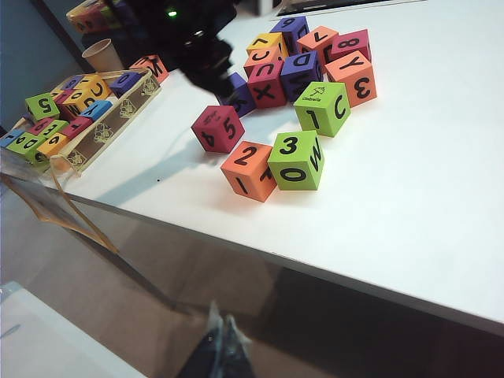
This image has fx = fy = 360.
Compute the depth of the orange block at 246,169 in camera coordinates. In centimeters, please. 42.0 cm
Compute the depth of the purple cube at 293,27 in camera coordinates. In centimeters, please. 63.0 cm
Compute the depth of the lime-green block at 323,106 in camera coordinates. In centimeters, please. 45.0 cm
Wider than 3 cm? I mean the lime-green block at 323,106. yep
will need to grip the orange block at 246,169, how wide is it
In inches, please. 2.3 in
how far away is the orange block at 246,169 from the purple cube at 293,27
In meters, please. 0.342 m
